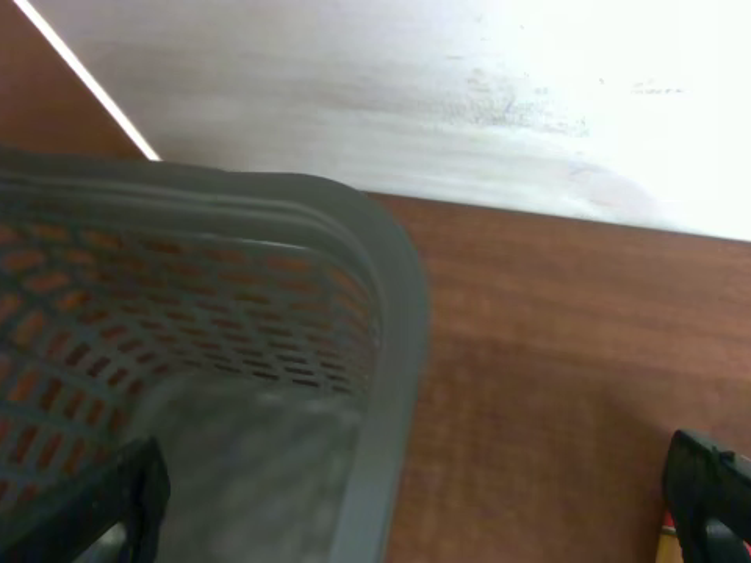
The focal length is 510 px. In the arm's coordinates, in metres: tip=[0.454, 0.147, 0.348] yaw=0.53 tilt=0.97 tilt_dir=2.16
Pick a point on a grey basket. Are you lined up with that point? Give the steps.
Grey basket: pixel (183, 304)
Going straight down, the gripper lands at: (452, 542)
Gap right in the picture ≈ -0.168 m
Gap up in the picture ≈ 0.130 m
Picture right, in the arm's axes = (cos(yaw), sin(yaw)) = (cos(0.53), sin(0.53)) = (0.863, 0.506)
Picture up, in the arm's axes = (-sin(yaw), cos(yaw)) = (-0.506, 0.863)
Move = gap right × picture right + gap up × picture up = -0.168 × (0.863, 0.506) + 0.130 × (-0.506, 0.863) = (-0.211, 0.027) m
New position = tip + move = (0.454, 0.147) + (-0.211, 0.027) = (0.243, 0.174) m
Length of the move = √((-0.211)² + 0.027²) = 0.213 m
Lined up (within 0.02 m)? 0.213 ≥ 0.02, so no
